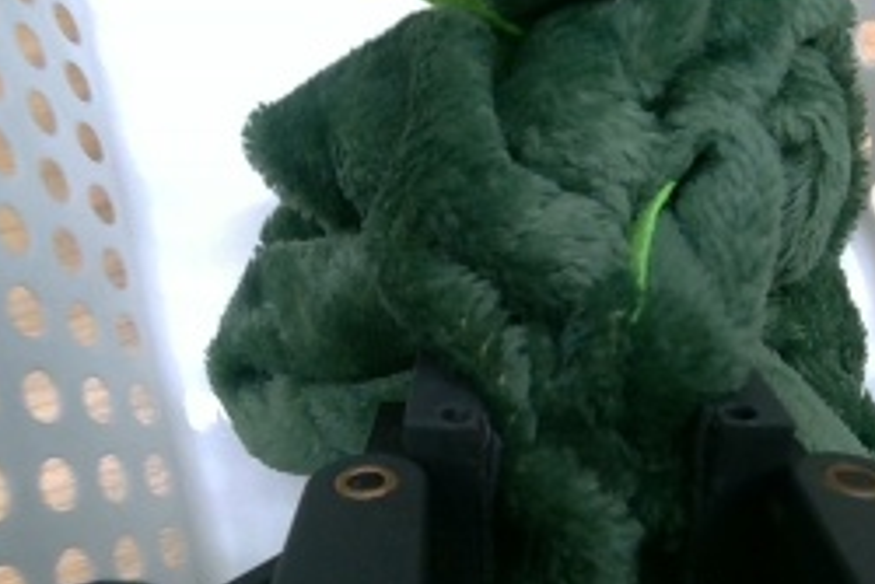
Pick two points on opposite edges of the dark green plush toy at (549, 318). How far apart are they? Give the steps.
Physical size: about 10.0 cm
Endpoints: (225, 318), (855, 318)
Size in pixels = 855 - 225 = 630 px
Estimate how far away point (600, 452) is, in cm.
8.1
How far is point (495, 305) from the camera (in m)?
0.079
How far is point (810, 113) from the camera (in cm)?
9.4
